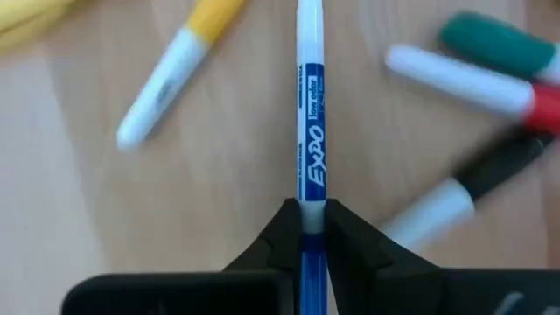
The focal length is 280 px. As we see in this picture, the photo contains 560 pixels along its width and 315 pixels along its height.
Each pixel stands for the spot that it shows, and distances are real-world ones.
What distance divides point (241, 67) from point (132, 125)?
0.162 feet

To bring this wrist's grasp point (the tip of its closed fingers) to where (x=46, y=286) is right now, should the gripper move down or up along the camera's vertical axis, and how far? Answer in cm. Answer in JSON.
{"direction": "down", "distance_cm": 3.8}

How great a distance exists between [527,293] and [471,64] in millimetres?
99

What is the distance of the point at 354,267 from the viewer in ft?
0.22

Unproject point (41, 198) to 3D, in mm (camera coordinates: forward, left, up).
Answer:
(124, 106, -17)

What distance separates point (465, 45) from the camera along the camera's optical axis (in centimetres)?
10.2

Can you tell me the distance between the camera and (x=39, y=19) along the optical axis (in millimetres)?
107

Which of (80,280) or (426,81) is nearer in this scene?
(426,81)

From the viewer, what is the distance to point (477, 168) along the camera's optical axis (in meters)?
0.11

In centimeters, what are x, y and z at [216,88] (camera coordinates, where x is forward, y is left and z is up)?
(11.6, 2.7, 2.9)

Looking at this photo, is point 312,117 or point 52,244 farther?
point 52,244

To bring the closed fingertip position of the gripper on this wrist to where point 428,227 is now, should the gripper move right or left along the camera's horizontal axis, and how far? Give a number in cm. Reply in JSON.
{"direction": "right", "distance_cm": 4.7}

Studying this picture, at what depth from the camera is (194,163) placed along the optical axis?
0.391ft

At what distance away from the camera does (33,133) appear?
0.397ft

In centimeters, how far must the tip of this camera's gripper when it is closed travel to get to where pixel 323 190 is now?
2.0

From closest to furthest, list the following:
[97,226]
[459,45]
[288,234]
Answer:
1. [288,234]
2. [459,45]
3. [97,226]

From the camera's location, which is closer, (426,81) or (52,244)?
(426,81)

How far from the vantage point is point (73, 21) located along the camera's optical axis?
0.379 ft

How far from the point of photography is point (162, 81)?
109 millimetres

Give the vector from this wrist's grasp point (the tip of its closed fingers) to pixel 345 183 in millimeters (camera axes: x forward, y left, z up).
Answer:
(7, -16, 10)

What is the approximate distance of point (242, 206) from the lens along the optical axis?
12.0 centimetres

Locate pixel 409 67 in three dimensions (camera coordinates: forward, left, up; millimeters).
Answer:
(106, -48, 35)

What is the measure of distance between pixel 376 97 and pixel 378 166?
0.091 feet

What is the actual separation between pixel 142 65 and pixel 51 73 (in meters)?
0.04

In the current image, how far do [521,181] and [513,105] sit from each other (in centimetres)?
3.3

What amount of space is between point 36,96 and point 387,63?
0.15 meters

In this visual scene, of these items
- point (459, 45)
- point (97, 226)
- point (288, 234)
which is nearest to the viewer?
point (288, 234)
